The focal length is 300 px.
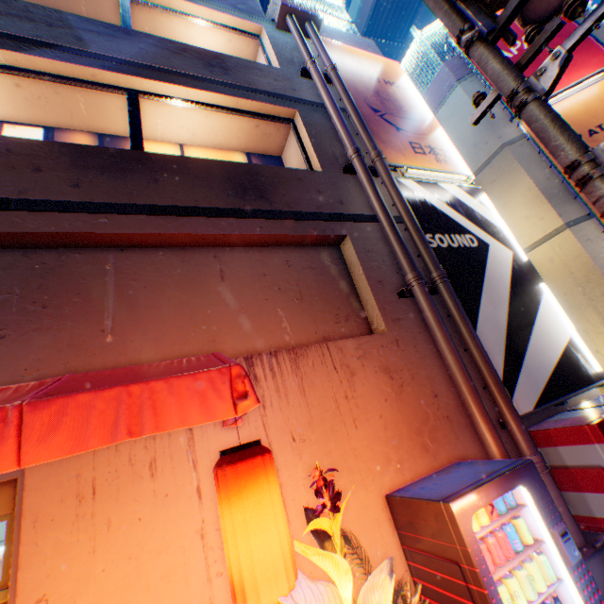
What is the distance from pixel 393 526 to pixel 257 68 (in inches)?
305

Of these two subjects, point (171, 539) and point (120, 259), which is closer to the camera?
point (171, 539)

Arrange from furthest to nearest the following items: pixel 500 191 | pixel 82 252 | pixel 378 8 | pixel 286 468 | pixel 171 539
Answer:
pixel 378 8 > pixel 500 191 > pixel 82 252 > pixel 286 468 > pixel 171 539

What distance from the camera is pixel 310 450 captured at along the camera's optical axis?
3.02 metres

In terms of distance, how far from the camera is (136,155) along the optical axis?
397 centimetres

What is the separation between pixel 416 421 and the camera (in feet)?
11.8

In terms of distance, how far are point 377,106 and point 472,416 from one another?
6528mm

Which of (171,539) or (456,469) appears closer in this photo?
(171,539)

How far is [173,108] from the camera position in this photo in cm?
519

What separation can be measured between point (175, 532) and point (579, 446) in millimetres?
4342

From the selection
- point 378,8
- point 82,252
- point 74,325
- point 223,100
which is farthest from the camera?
point 378,8

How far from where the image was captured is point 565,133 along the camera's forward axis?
2533 mm

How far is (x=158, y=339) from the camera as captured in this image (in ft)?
10.7

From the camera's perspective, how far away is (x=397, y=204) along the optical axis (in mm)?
5043

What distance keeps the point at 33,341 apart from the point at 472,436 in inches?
195

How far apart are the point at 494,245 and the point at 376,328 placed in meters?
3.31

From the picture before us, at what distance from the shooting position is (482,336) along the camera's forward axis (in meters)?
4.42

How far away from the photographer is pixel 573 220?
7.71 meters

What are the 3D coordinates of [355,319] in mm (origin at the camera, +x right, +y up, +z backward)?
(767, -251, -4344)

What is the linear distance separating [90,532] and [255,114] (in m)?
6.23

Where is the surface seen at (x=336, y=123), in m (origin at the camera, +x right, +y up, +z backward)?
(0.64, 3.30, -5.57)

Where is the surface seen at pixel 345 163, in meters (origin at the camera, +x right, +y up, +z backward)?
(0.77, 2.43, -5.31)

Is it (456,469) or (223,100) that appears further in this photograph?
(223,100)
